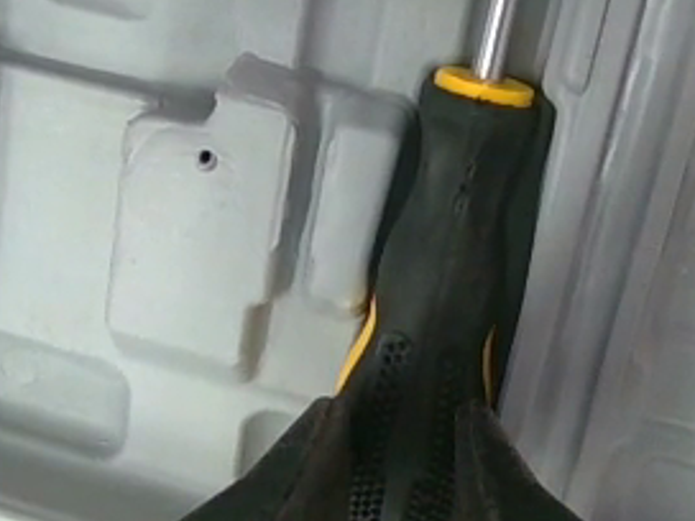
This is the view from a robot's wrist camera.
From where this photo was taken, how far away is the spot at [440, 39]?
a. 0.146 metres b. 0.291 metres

a

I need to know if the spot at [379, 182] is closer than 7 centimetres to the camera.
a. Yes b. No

b

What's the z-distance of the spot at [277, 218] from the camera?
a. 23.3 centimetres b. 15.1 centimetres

b

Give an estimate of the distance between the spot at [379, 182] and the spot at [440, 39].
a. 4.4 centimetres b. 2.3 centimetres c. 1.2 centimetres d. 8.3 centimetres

b

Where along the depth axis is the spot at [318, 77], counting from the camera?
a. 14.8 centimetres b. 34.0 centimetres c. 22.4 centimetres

a

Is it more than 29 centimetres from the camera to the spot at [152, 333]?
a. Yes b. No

b

